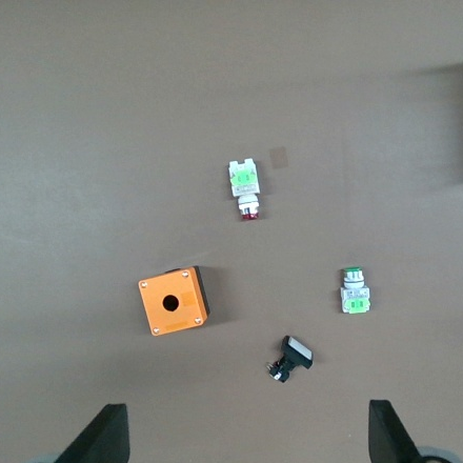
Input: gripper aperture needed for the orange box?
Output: 0.081 m.
